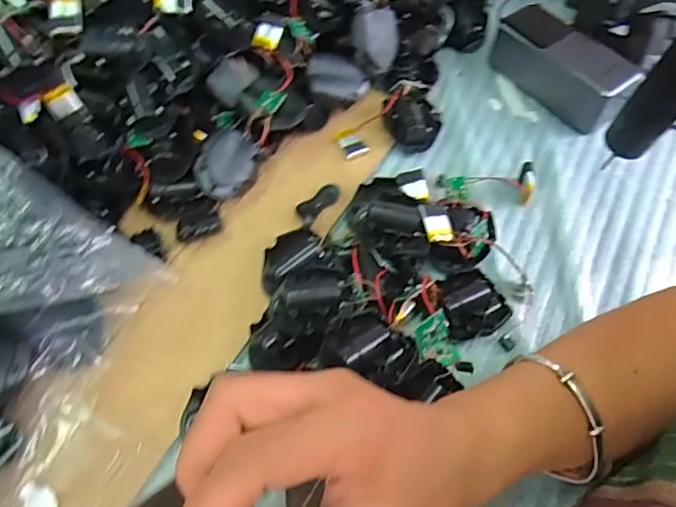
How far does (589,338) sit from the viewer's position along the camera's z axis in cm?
31.4

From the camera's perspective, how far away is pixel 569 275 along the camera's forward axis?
41.9 centimetres

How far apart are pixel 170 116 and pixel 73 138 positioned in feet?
0.251

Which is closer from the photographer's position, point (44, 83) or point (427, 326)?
point (427, 326)

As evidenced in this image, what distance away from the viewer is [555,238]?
44.0cm

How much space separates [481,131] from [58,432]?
0.416m

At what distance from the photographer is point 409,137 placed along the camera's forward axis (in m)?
0.490

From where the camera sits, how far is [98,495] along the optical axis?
34.1cm

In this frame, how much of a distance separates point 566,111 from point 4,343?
0.497m

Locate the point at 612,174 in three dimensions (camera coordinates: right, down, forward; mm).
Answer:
(235, -68, 469)

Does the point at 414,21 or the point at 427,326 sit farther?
the point at 414,21

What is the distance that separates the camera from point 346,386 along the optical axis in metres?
0.221

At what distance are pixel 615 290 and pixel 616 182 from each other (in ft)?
0.343

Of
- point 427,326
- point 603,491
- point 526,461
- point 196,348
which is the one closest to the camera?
point 526,461

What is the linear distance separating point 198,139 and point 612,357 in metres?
0.359

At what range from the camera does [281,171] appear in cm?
47.7

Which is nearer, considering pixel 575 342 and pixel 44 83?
pixel 575 342

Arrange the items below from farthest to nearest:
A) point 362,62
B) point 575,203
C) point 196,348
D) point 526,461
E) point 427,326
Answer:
1. point 362,62
2. point 575,203
3. point 196,348
4. point 427,326
5. point 526,461

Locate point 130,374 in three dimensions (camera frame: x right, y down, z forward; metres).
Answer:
(-0.146, 0.085, 0.384)

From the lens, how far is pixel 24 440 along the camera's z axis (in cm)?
36.1

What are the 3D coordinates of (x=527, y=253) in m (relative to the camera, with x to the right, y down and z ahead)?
(0.151, 0.000, 0.436)

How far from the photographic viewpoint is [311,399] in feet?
0.701

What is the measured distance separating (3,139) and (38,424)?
20.8 cm
